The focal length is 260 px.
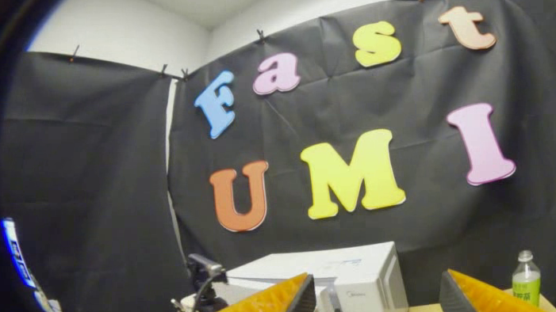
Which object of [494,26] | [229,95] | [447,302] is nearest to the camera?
[447,302]

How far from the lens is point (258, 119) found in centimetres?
115.2

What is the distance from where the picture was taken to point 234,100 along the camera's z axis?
1.25 metres

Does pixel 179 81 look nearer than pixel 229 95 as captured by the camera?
No

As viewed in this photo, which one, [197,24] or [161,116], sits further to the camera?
[197,24]

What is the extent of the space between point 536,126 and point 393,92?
56.9 cm

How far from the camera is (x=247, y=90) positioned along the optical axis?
1224 millimetres

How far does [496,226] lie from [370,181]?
490mm

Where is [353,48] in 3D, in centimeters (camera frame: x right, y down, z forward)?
(28.9, -54.0, 99.5)

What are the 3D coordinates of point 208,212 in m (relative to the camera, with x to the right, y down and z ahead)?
(-0.344, 0.288, 1.166)

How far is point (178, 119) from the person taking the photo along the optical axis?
1.42 meters

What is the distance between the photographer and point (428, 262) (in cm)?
66.6

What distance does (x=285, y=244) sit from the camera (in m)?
0.96

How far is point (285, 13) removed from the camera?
185.2 cm

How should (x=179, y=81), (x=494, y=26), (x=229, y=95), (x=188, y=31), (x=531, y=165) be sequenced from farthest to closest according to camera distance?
(x=188, y=31) → (x=179, y=81) → (x=229, y=95) → (x=494, y=26) → (x=531, y=165)

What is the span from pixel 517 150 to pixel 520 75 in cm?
35.4

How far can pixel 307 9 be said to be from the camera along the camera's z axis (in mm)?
1742

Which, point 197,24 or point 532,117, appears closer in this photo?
point 532,117

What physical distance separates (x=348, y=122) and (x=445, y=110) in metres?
0.37

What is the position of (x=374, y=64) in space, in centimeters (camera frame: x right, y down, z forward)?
(36.3, -43.4, 92.8)

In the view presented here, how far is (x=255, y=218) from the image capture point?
1043 millimetres

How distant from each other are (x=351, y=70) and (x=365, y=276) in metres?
0.89

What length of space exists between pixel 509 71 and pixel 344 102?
67.5 cm
